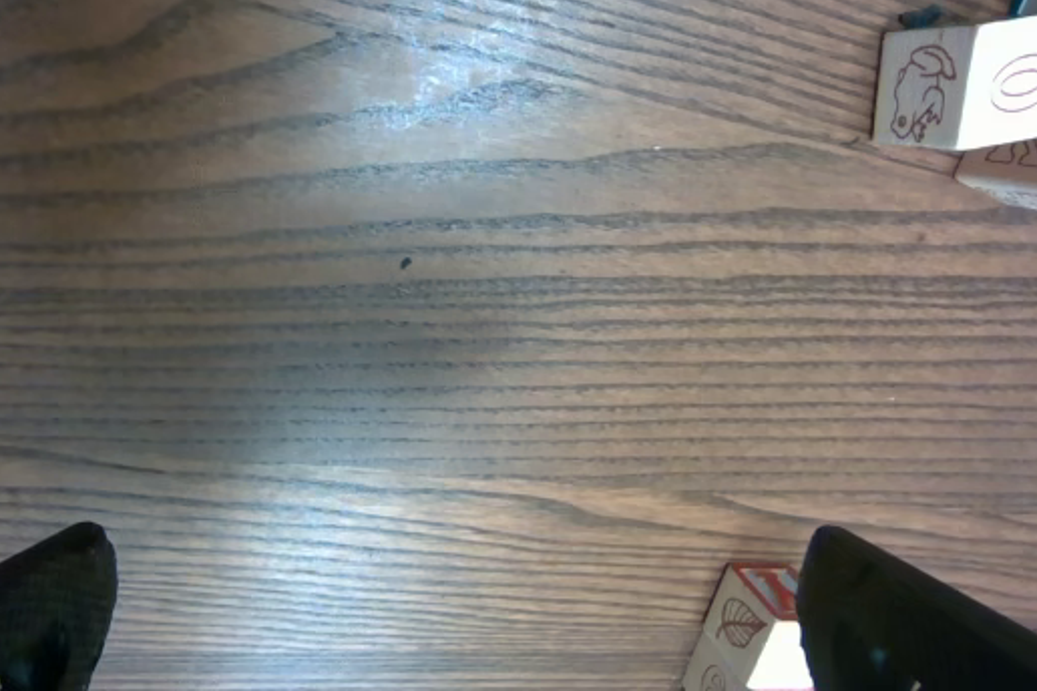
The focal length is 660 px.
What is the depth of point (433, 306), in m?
0.18
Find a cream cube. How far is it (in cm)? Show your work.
Position in the image: (973, 79)
Opposite edges: (971, 26), (986, 146)
Apparent span = √((986 - 971)² + (146 - 26)²) = 121 px
Real span ≈ 3.0 cm
Depth = focal length × real span / apparent span = 660 × 3.0 / 121 = 16.4 cm
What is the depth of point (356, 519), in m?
0.20
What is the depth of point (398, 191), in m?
0.17
